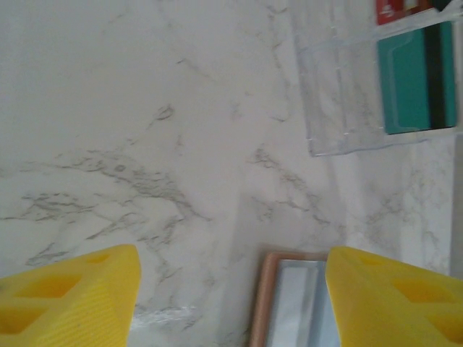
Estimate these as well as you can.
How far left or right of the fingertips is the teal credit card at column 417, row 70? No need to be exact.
Close to 16 centimeters right.
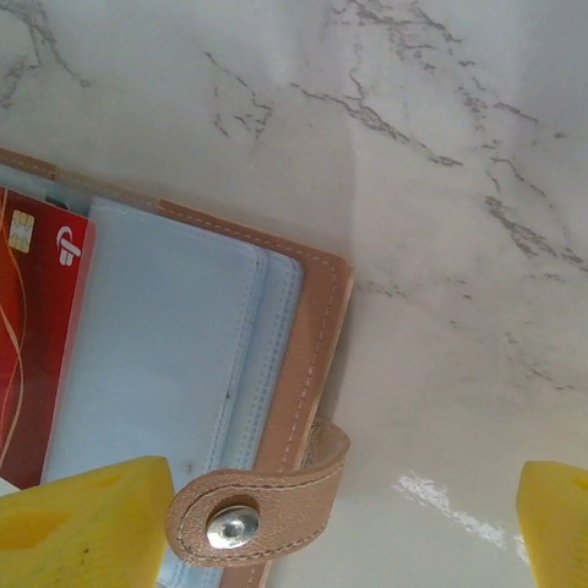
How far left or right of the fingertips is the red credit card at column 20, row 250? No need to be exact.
Close to 9 centimeters left.
